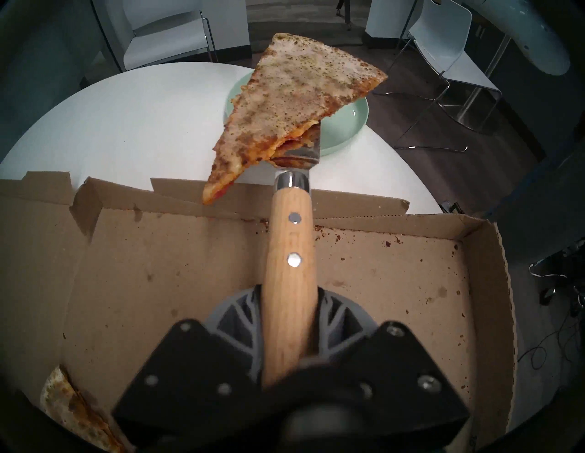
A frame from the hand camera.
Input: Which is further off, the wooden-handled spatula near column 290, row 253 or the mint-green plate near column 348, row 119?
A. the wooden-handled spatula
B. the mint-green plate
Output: B. the mint-green plate
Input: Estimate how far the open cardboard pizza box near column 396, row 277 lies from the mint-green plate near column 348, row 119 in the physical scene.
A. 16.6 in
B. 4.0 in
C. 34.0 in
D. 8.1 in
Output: D. 8.1 in
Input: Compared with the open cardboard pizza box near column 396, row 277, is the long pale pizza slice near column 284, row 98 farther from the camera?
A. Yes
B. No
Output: B. No
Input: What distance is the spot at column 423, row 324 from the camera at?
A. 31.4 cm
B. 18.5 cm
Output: B. 18.5 cm
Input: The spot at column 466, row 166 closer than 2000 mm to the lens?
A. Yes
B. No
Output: A. Yes
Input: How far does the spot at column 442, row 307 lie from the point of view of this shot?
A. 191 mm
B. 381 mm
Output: A. 191 mm
